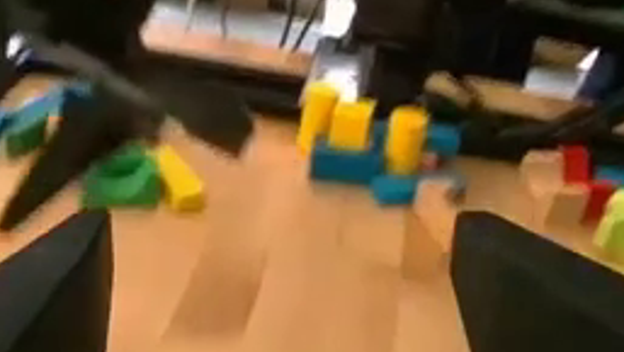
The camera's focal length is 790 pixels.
1. What depth would a depth sensor at the camera report for pixel (564, 13) (m)? Digits only.
0.955
2. What depth would a depth sensor at the camera report for pixel (120, 219) (m)? Digits only.
0.581
3. What depth would a depth sensor at the camera report for pixel (214, 311) (m)? Digits only.
0.515
